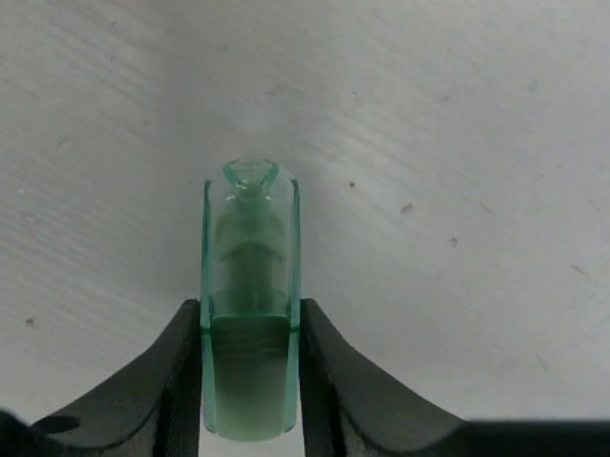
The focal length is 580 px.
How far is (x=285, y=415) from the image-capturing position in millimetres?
149

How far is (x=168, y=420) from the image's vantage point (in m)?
0.078

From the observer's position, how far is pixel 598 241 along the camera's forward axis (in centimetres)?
17.2

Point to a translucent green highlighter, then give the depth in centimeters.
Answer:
(250, 294), 13.2 centimeters

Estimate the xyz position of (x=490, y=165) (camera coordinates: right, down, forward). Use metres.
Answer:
(0.049, -0.017, 0.157)

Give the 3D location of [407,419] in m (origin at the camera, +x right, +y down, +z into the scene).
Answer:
(0.014, 0.025, 0.078)

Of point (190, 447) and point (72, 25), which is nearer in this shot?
point (190, 447)

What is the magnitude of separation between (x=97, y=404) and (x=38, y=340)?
10.3 cm

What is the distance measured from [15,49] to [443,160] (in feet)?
0.360

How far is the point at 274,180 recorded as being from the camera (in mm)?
140

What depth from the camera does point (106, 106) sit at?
0.139 m

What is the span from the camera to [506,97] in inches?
5.84

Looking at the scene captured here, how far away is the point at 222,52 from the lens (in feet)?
0.446

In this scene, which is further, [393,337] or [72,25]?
[393,337]

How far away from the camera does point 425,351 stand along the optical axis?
186 mm

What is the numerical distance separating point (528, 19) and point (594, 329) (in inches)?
3.99

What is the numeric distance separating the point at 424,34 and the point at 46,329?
0.134 m

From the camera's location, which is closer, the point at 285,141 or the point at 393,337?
the point at 285,141
